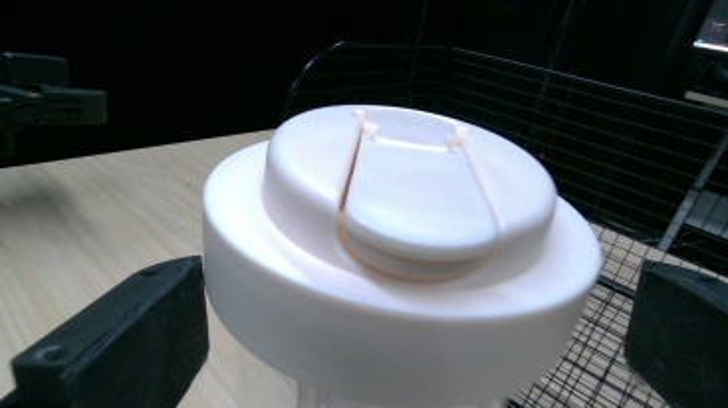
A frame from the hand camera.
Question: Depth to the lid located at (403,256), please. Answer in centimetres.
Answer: 6.6 cm

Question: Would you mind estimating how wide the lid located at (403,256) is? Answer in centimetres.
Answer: 7.0 cm

